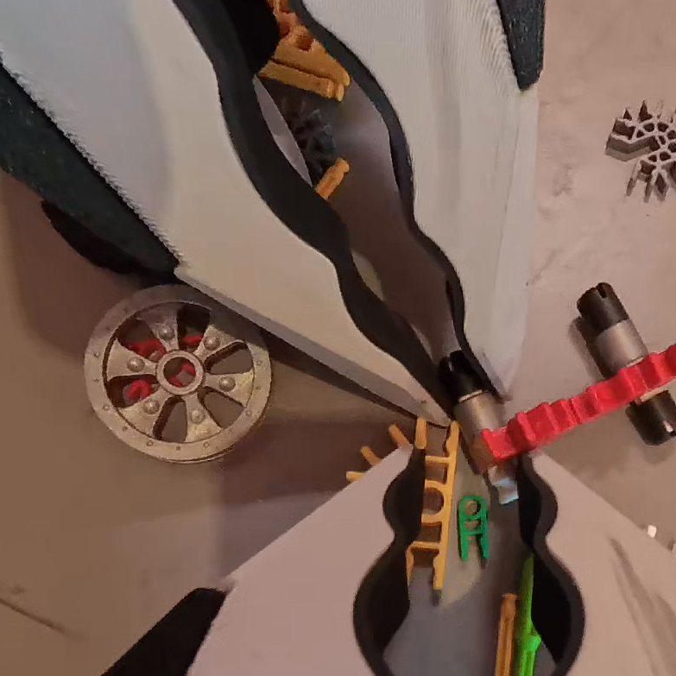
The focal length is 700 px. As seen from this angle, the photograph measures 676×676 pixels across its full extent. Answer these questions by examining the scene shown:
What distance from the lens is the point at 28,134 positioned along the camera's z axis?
120 mm

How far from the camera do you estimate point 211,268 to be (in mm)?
130

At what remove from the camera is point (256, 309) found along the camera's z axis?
0.440 feet

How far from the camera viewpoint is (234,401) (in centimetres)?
17.0

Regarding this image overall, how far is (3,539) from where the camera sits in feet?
0.544

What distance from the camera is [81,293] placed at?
187 mm

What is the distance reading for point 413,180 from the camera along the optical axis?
12.1cm

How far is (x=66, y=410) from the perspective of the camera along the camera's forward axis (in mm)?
176
